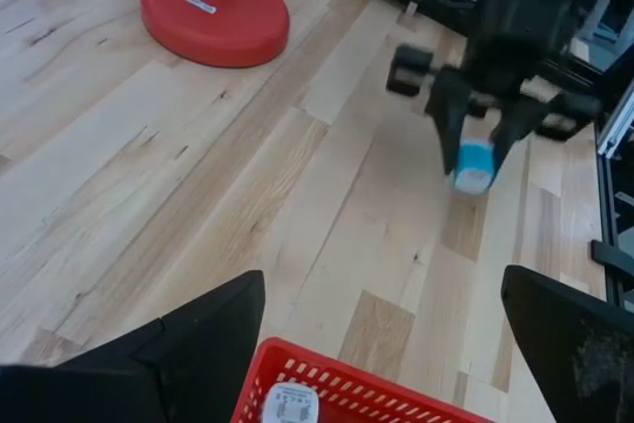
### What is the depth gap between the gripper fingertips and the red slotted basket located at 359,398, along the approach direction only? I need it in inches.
~3.0 inches

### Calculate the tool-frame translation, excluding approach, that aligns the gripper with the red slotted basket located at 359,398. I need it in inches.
left 0.3 inches, then down 4.8 inches

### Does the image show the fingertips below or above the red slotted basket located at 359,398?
above

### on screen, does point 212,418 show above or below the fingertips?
below

